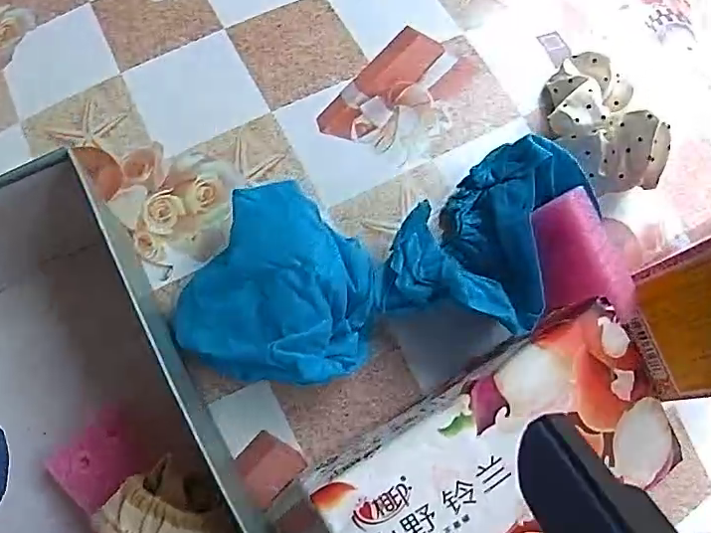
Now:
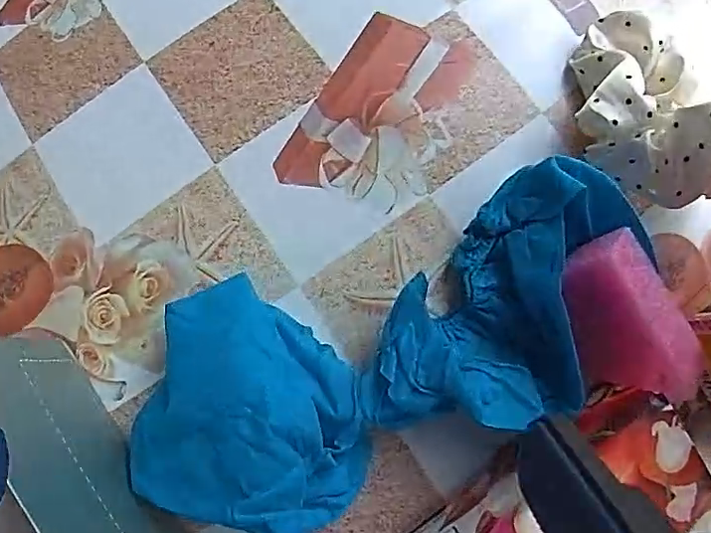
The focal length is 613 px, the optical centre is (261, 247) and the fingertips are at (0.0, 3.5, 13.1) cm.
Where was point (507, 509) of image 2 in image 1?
[487, 374]
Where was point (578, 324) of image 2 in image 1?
[542, 253]
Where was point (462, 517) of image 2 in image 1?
[447, 391]
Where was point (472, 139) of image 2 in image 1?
[468, 126]
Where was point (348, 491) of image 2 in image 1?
[357, 358]
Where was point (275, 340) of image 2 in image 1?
[319, 222]
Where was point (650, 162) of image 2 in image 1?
[601, 153]
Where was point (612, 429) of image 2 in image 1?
[565, 317]
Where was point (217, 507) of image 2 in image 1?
[256, 347]
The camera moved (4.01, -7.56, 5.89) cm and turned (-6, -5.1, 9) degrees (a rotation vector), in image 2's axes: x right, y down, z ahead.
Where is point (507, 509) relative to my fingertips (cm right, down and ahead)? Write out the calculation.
Same point in image 1: (487, 374)
Lens distortion: too large to triangulate
Depth ≈ 17.9 cm
Right of the camera ≈ 8.2 cm
Down from the camera ≈ 8.7 cm
From the fingertips = (right, down, depth) − fingertips = (8.2, 8.7, 17.9) − (0.0, 3.5, 13.1) = (8.2, 5.2, 4.8) cm
If I closed now, would that point be between the fingertips? no
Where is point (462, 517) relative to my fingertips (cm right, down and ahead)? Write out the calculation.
Same point in image 1: (447, 391)
Lens distortion: too large to triangulate
Depth ≈ 19.7 cm
Right of the camera ≈ 7.3 cm
Down from the camera ≈ 9.7 cm
From the fingertips = (right, down, depth) − fingertips = (7.3, 9.7, 19.7) − (0.0, 3.5, 13.1) = (7.3, 6.2, 6.6) cm
If I closed now, would that point be between the fingertips? no
